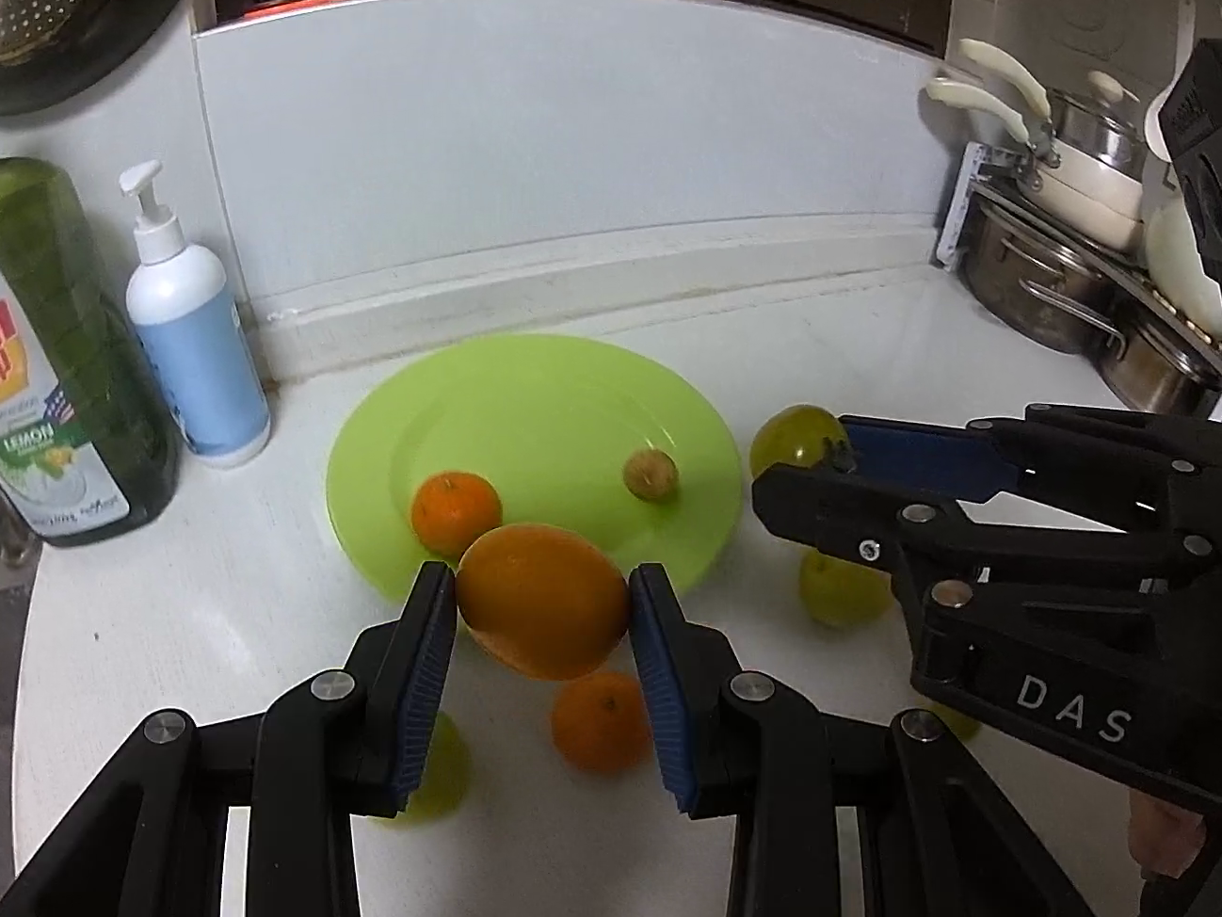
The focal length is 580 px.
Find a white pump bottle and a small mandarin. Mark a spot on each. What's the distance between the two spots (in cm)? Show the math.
White pump bottle: at (196, 348), depth ≈ 26.2 cm
Small mandarin: at (457, 513), depth ≈ 25.5 cm
Difference across the image ≈ 16.3 cm
Depth difference = 26.2 - 25.5 = 0.7 cm
Total distance = √(difference across the image² + depth difference²) = √(16.3² + 0.7²) = 16.3 cm
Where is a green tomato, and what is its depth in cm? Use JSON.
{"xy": [794, 433], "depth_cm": 13.6}
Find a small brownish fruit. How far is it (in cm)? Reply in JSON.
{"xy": [650, 473], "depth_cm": 28.4}
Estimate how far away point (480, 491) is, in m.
0.264
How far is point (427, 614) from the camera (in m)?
0.099
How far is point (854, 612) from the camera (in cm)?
21.8
